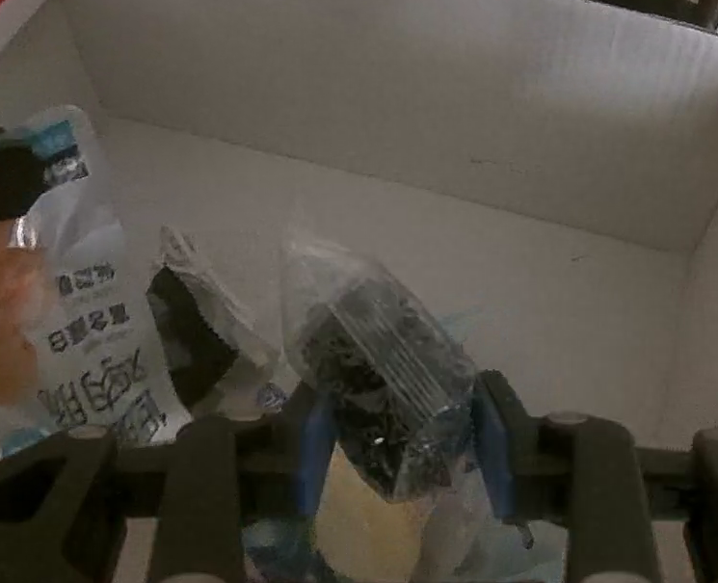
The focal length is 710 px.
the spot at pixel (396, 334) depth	12 centimeters
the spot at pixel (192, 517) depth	7 centimeters
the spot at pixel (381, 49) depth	22 centimeters
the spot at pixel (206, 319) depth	23 centimeters
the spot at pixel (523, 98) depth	21 centimeters
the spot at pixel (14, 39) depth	23 centimeters
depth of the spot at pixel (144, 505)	9 centimeters
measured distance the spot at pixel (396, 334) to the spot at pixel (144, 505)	5 centimeters
